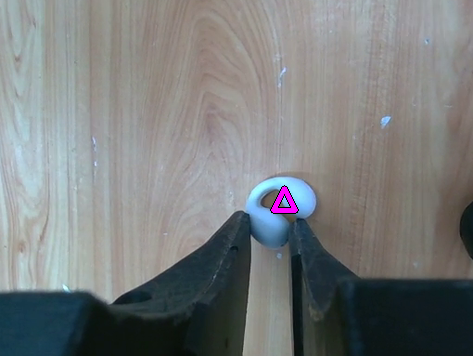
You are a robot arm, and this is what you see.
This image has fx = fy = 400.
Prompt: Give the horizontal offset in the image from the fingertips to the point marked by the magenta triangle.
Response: 0.2 inches right.

